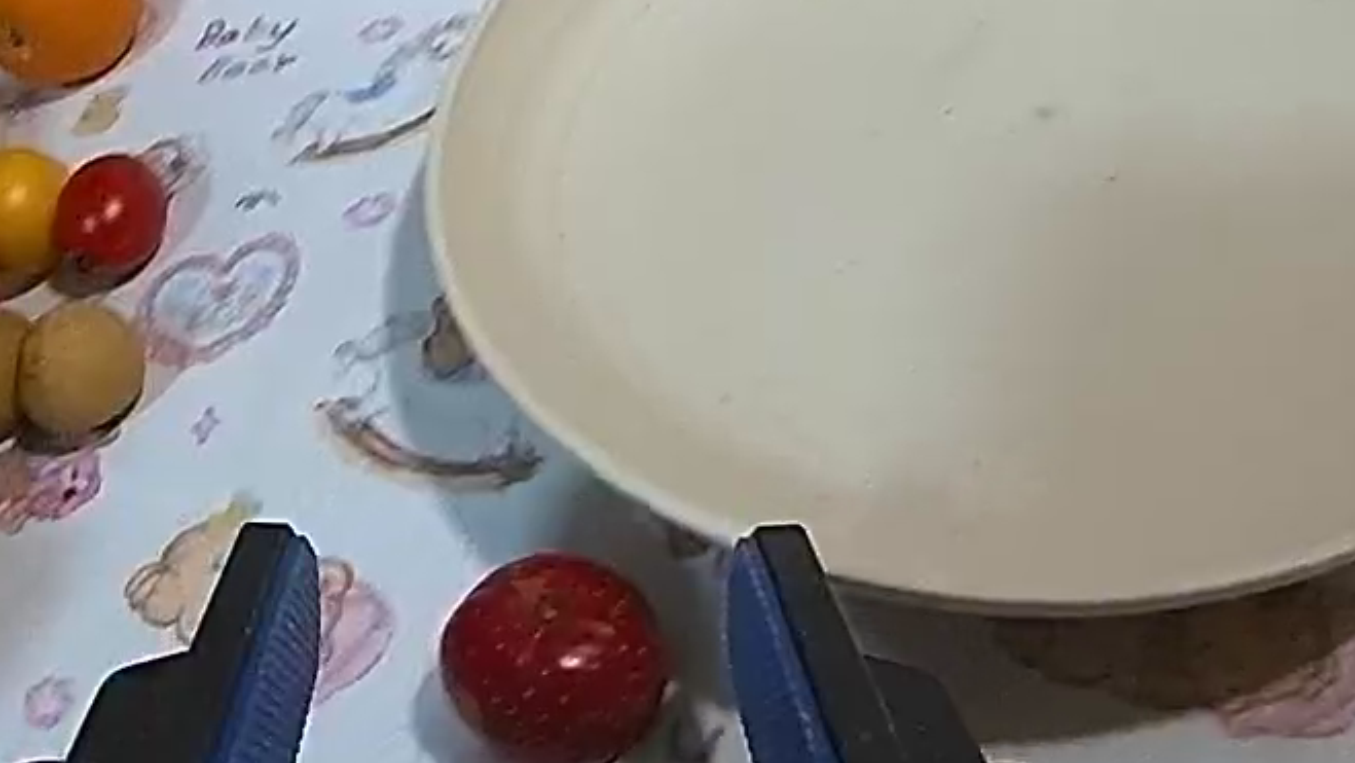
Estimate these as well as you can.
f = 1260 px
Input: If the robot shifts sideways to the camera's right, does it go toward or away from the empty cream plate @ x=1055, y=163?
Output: toward
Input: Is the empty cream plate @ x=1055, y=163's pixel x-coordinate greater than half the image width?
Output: yes
